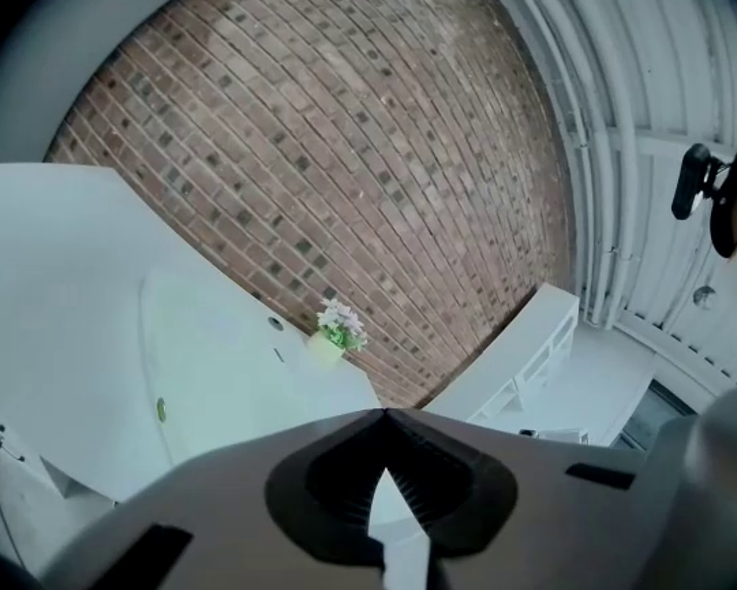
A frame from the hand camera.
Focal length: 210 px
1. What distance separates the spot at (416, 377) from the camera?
About 43.9 inches.
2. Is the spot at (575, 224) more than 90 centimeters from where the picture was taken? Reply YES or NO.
YES
